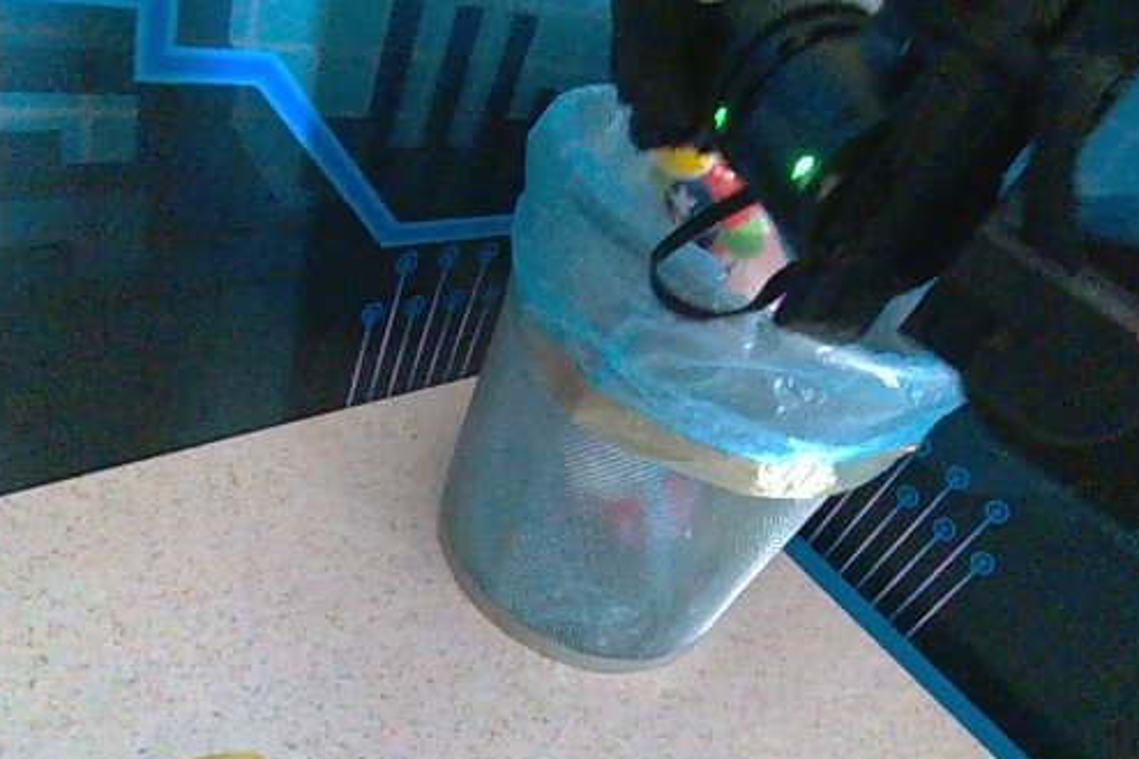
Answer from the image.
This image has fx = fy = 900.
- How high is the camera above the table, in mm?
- 444 mm.
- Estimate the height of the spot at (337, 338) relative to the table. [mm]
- 69 mm.
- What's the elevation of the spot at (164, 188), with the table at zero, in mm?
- 189 mm.
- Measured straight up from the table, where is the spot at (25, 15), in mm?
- 269 mm.
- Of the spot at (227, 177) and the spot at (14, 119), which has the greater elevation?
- The spot at (14, 119).
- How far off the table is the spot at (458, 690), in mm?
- 0 mm.
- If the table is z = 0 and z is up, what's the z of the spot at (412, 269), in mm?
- 119 mm.
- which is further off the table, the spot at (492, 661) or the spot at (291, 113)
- The spot at (291, 113).
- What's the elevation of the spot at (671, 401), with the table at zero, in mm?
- 225 mm.
